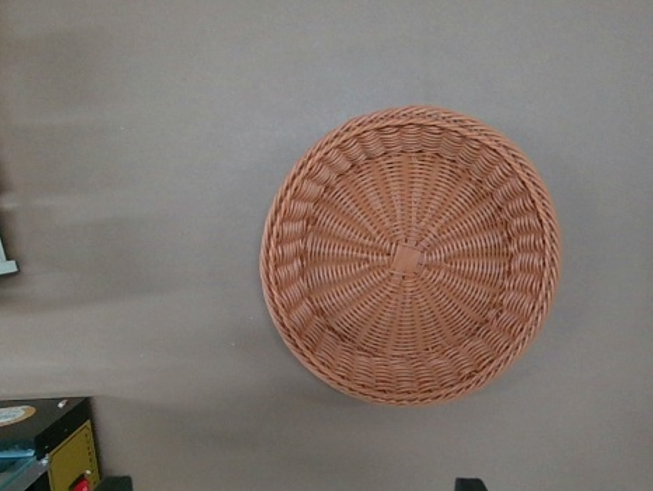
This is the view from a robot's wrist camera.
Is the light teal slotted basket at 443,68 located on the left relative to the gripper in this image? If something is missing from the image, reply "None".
None

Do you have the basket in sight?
Yep

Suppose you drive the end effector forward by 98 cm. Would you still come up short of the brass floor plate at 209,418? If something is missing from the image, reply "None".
None

